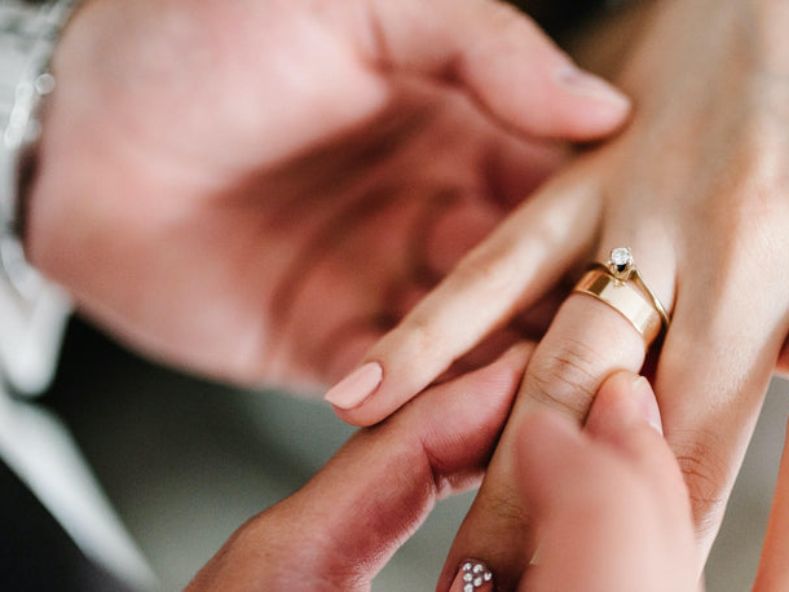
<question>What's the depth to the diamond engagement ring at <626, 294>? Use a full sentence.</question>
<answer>The range from the camera to the diamond engagement ring at <626, 294> is 16.6 cm.</answer>
